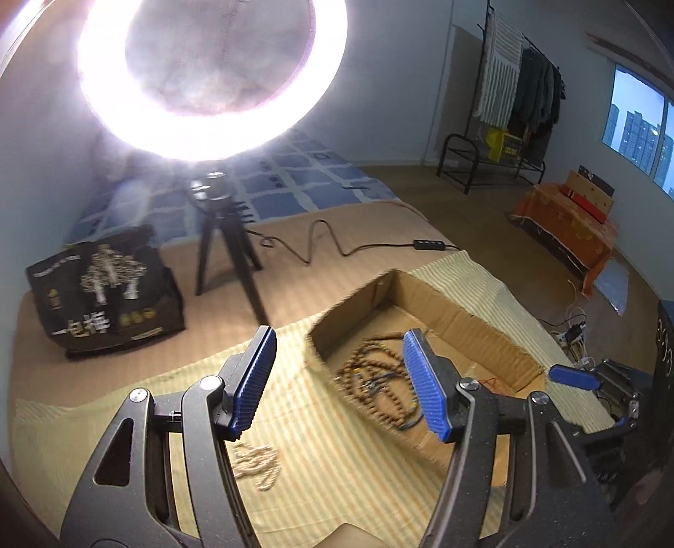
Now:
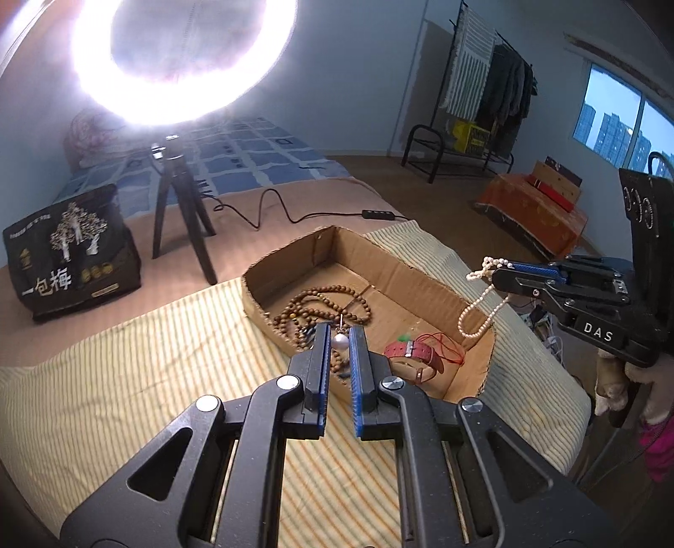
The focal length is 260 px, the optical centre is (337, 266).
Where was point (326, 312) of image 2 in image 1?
[388, 364]
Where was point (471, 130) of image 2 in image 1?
[504, 138]
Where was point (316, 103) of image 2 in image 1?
[349, 112]
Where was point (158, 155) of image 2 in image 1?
[201, 195]
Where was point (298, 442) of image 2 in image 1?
[362, 491]
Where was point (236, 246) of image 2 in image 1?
[287, 284]
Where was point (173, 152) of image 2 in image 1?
[217, 192]
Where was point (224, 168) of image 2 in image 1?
[263, 188]
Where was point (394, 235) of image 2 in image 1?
[446, 269]
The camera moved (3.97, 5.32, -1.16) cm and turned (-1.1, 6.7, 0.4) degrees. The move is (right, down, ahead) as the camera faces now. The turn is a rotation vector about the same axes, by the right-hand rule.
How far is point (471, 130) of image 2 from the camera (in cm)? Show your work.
Match in image 1: (504, 138)
Lens distortion: too large to triangulate
Estimated depth ≈ 169.3 cm
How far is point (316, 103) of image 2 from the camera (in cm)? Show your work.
Match in image 1: (349, 112)
Lens distortion: too large to triangulate
Estimated depth ≈ 148.0 cm
